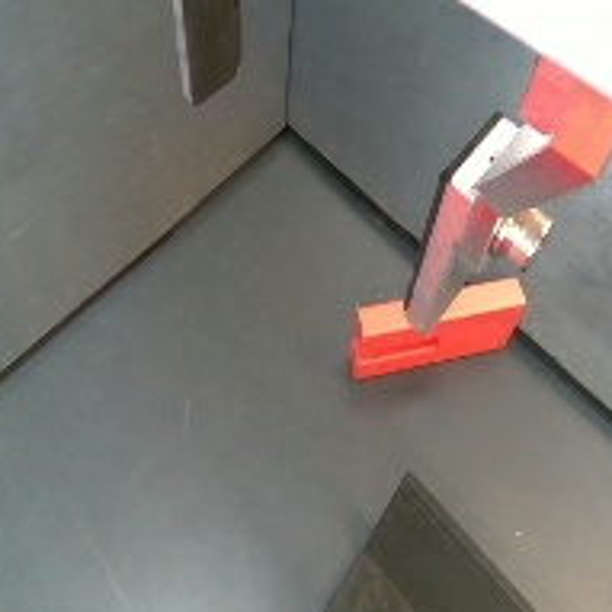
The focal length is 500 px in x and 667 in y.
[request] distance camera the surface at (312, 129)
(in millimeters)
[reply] 393
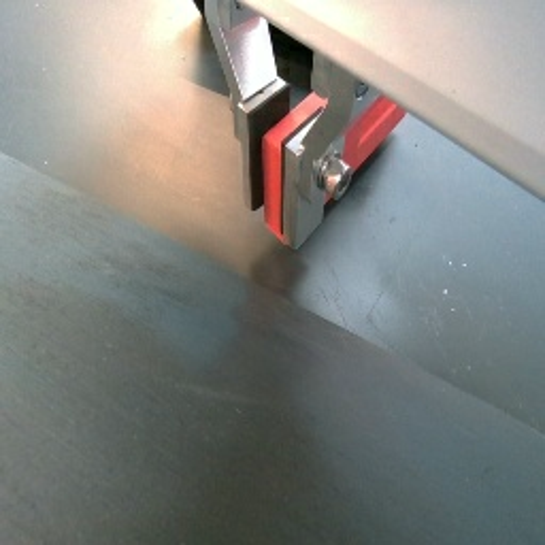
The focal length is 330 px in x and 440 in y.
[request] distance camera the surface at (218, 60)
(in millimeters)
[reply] 223
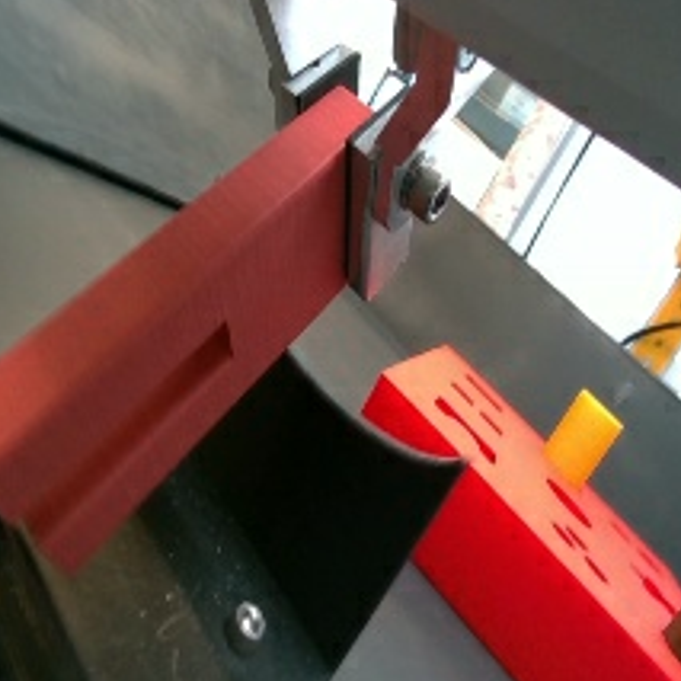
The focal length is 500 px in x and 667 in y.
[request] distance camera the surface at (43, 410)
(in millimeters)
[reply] 87
